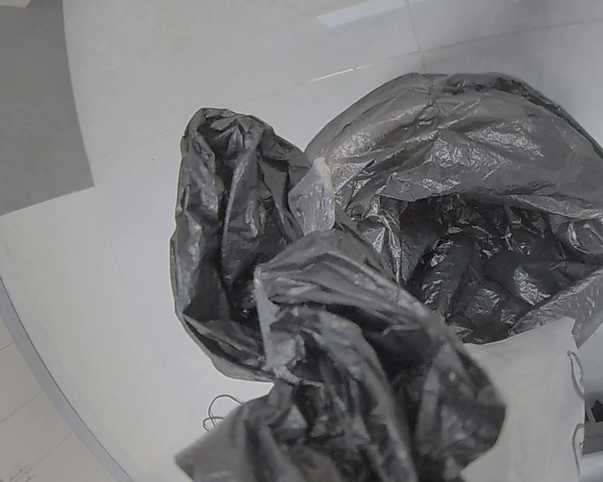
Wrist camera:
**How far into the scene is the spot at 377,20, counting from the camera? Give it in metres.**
0.334 m

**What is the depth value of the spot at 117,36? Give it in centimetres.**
50.2 cm

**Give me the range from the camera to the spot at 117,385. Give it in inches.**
44.8 in

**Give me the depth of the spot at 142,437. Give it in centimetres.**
132.4 cm

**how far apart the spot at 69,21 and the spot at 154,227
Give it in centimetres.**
56.8 cm

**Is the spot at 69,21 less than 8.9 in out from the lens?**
Nope

